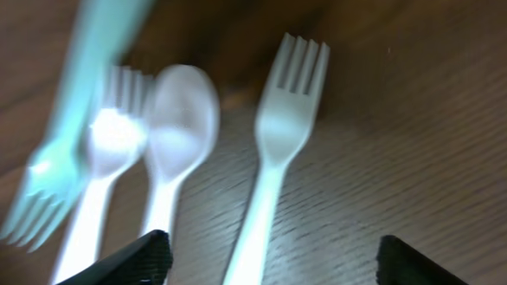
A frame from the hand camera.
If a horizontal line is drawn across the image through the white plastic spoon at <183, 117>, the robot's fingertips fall below it.
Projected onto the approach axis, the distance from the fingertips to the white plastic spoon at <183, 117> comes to 6.1cm.
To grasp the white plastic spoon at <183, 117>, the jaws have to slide left.
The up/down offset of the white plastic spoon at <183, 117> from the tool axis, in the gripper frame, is 2.9cm up.
